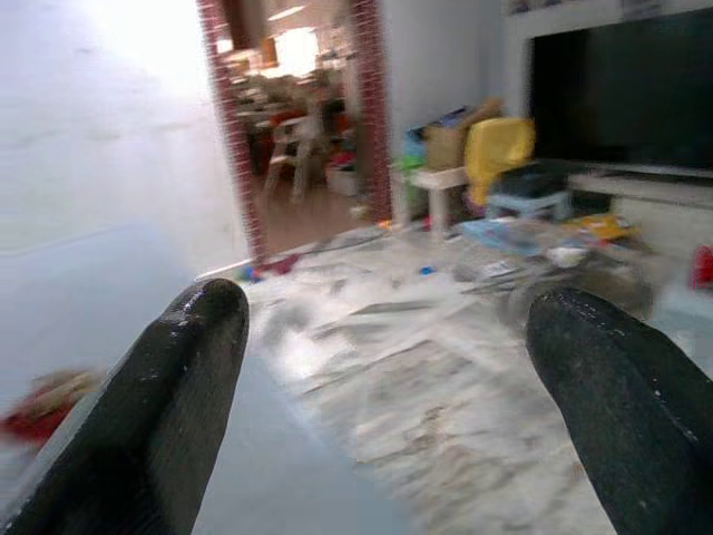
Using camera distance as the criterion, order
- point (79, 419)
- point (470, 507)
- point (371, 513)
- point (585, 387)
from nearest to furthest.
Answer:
point (79, 419) < point (585, 387) < point (371, 513) < point (470, 507)

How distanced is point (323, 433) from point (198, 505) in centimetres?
22.3

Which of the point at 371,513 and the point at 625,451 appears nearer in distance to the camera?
the point at 625,451

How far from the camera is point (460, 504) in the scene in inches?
39.35

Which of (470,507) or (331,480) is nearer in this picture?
(331,480)

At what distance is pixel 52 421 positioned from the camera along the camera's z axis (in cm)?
28.8

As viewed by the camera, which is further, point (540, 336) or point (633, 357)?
point (540, 336)

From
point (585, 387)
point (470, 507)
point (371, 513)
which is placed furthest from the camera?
point (470, 507)

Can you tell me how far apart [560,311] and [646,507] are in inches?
1.38

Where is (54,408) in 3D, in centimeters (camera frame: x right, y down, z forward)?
(-19.9, 9.4, 29.2)

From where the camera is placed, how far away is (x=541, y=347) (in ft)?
0.316

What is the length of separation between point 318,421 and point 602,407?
245mm

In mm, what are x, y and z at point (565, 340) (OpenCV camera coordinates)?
(40, 15, 87)

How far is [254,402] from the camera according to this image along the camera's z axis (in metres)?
0.321

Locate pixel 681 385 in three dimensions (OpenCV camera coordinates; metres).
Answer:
(0.046, 0.017, 0.065)

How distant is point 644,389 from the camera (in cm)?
6.7

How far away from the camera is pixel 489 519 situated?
954mm

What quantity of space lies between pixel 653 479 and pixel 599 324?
25 mm

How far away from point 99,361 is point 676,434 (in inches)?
17.43

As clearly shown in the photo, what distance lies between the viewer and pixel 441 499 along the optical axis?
1.015 meters

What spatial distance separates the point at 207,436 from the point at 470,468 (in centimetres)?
115.0

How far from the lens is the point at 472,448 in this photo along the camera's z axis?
3.733 feet

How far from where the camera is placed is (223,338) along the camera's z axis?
8.2cm
